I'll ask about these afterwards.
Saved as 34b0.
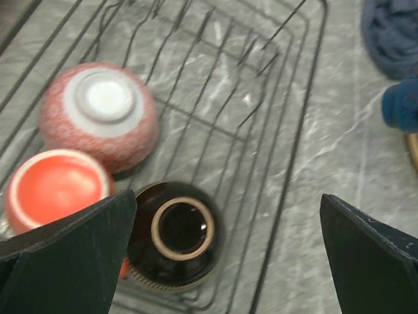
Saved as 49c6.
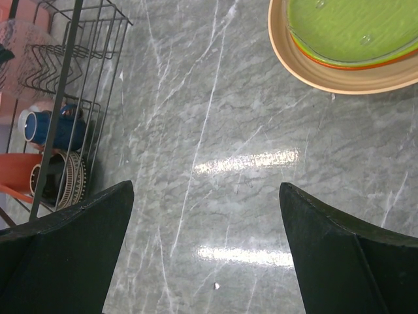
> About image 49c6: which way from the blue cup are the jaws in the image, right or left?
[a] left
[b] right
[b]
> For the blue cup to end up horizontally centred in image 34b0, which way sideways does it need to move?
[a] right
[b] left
[b]
